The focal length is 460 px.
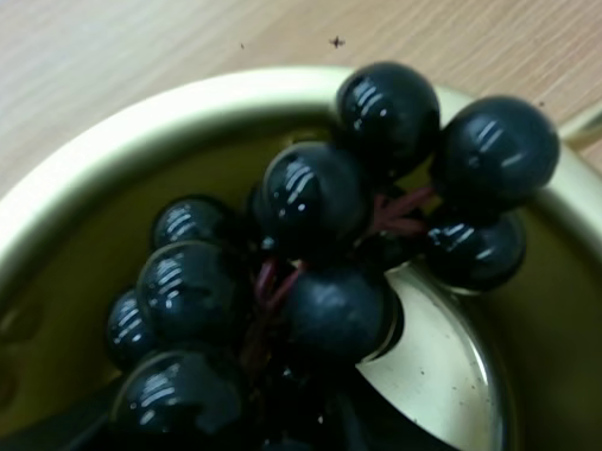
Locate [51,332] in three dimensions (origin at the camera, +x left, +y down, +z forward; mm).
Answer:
(60, 26, 108)

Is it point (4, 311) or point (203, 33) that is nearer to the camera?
point (4, 311)

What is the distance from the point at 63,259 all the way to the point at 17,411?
39mm

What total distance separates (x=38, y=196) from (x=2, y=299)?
23mm

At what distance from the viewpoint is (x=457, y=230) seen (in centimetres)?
8.8

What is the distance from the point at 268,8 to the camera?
184 mm

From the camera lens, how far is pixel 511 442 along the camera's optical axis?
0.443ft

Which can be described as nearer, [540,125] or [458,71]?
[540,125]

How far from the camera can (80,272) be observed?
10.7cm

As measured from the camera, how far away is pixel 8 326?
9.7 cm

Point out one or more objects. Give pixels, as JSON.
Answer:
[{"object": "grapes", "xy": [310, 256]}]

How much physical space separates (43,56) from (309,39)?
10.5 cm

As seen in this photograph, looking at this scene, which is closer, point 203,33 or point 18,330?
point 18,330

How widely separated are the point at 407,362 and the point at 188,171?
9.3cm

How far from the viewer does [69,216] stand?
96 millimetres

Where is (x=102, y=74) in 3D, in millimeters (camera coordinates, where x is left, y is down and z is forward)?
(77, -59, 180)

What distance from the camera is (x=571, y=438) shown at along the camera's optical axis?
11.0 cm

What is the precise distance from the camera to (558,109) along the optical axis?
0.555 ft
